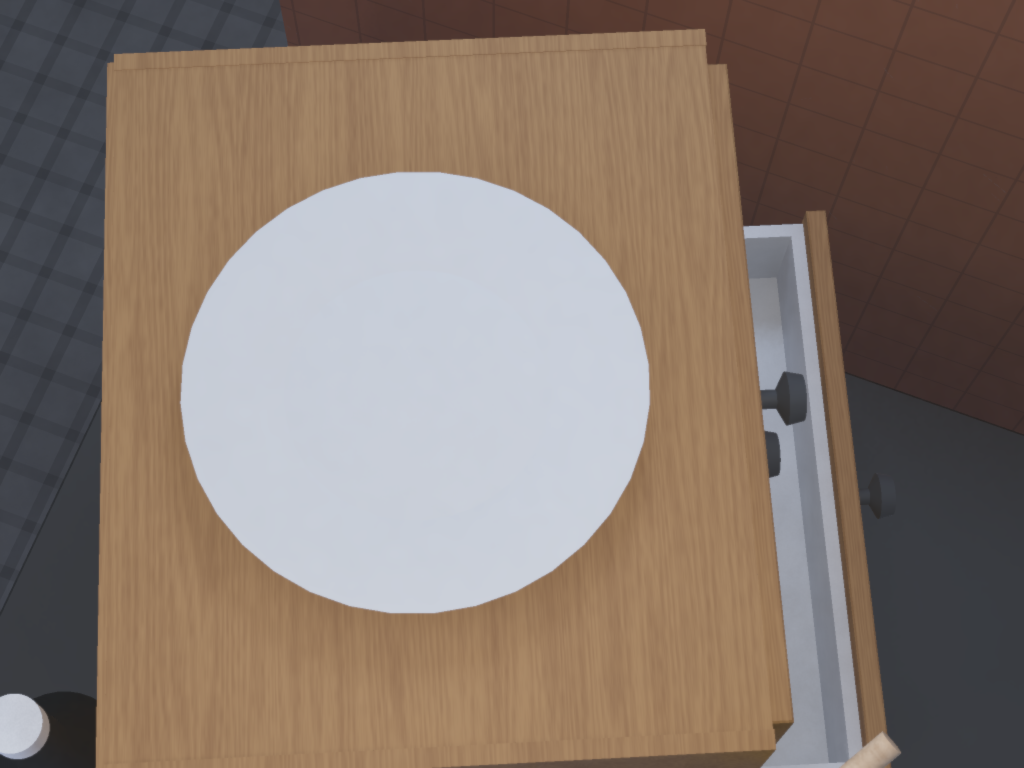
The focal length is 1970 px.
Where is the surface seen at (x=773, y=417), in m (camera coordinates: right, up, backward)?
(0.166, -0.021, -1.244)

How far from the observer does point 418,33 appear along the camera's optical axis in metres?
1.441

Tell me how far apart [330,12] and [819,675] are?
618mm

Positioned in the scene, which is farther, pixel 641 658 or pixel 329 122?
pixel 329 122

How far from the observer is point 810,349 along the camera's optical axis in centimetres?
118.9

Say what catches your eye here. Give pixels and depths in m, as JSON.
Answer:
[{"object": "plate", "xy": [415, 392], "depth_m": 0.943}]

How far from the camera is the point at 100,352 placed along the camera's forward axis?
79.33 inches

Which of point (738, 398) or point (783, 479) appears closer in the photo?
point (738, 398)

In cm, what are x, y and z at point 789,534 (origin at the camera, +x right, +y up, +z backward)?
(17.2, -9.3, -121.9)

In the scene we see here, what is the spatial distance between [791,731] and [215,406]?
17.40 inches

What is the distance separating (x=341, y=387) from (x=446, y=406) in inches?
2.02

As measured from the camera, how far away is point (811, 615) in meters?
1.202

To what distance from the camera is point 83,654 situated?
1.297 metres

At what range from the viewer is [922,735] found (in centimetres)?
128.5

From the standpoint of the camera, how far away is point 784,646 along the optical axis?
3.014 feet

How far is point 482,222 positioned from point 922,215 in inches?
21.55

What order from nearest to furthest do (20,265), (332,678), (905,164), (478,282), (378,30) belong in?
(332,678) < (478,282) < (905,164) < (378,30) < (20,265)

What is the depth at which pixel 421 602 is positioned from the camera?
0.896m
